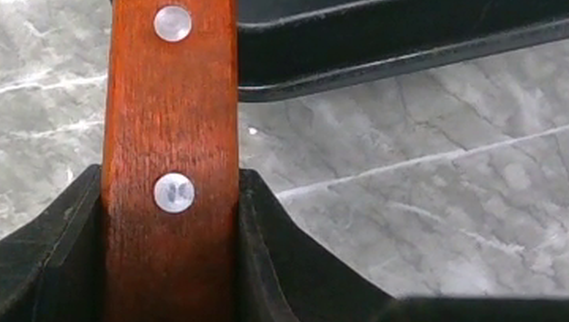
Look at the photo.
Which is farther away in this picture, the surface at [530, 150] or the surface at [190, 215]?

The surface at [530, 150]

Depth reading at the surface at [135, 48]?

About 11.9 centimeters

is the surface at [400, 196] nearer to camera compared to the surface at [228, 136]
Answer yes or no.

No

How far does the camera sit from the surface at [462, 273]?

About 23.9 centimeters

